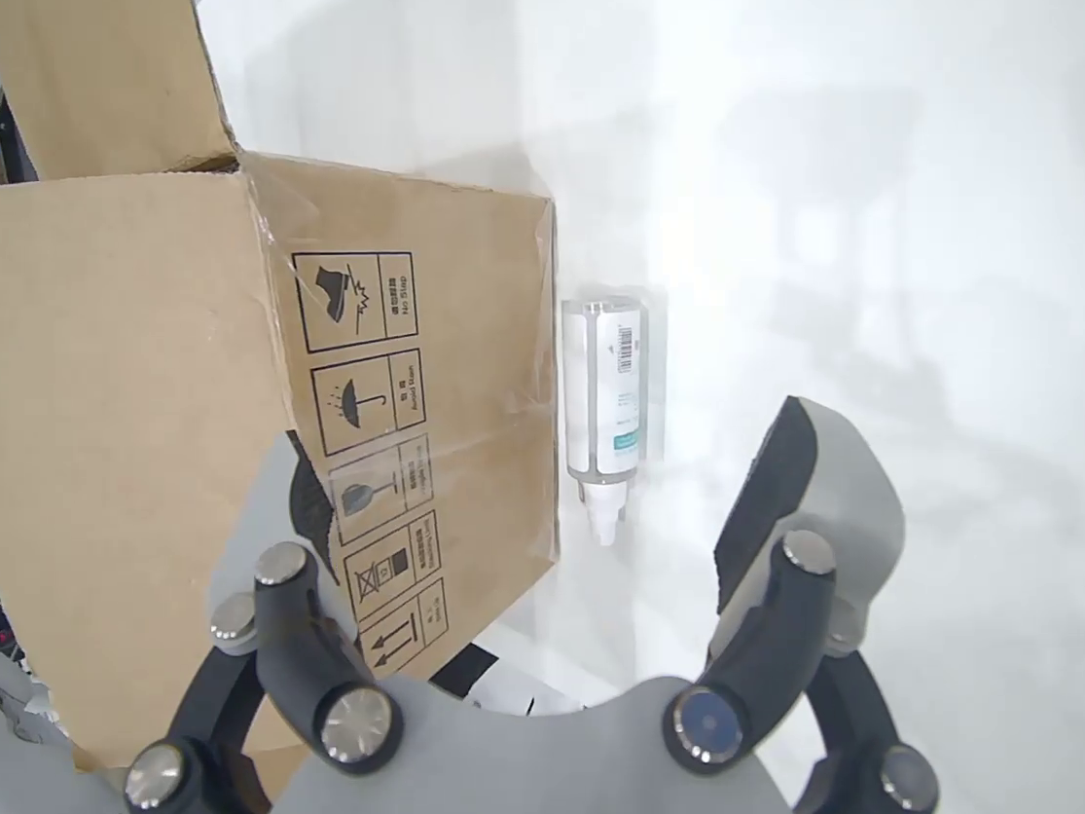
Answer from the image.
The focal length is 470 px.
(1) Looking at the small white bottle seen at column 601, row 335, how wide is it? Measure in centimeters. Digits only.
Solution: 3.9
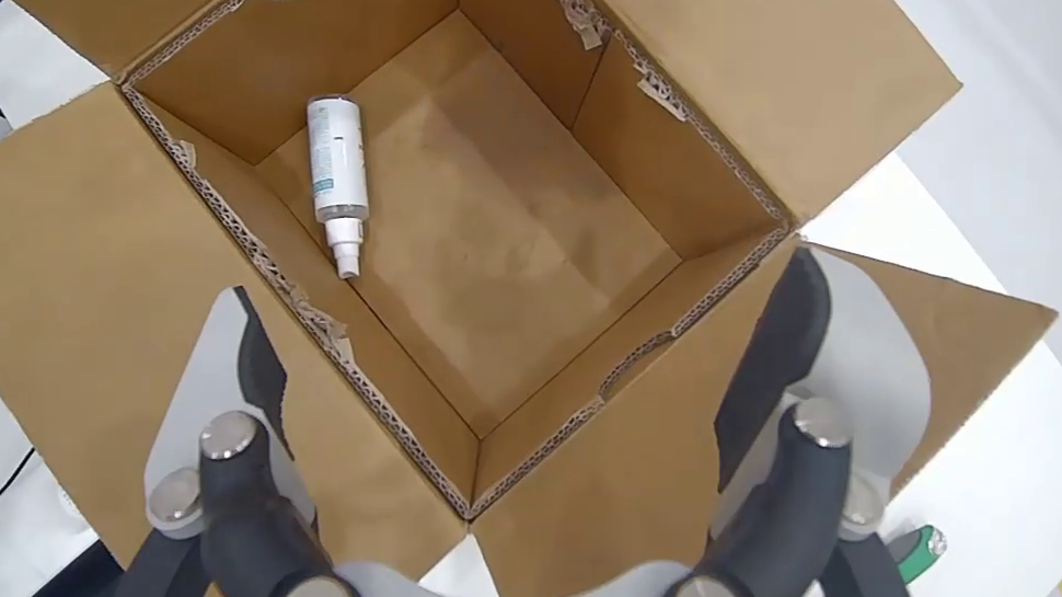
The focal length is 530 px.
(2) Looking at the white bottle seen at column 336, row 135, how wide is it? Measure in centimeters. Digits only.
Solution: 3.9
